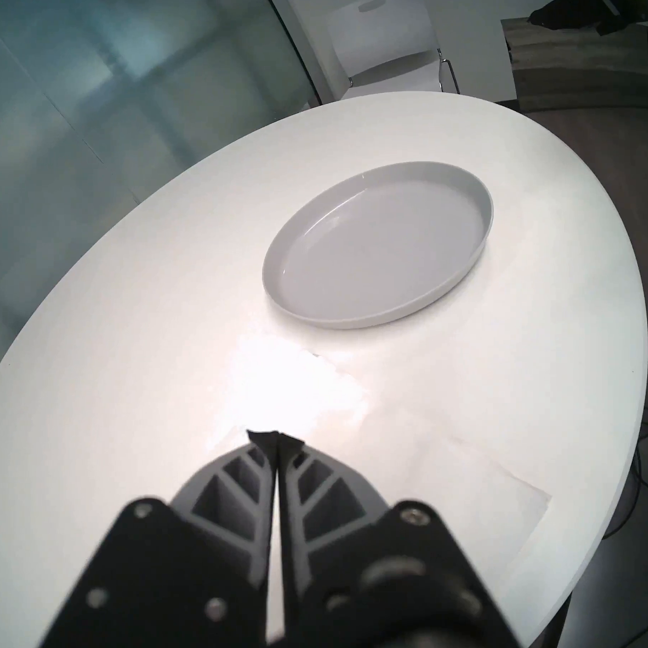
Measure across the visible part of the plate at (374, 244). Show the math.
True size ≈ 18.0 cm
Edge pixels: (276, 303), (486, 187)
Size in the image = sqrt((486 - 276)^2 + (303 - 187)^2) = 240 px
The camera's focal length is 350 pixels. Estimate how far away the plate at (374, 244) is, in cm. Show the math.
Distance = focal length * true size / size in the image = 350 * 18.0 / 240 = 26.2 cm
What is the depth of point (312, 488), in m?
0.098
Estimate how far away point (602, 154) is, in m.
1.121
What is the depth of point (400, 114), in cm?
41.0
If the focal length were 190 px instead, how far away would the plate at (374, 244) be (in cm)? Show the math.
Distance = focal length * true size / size in the image = 190 * 18.0 / 240 = 14.2 cm
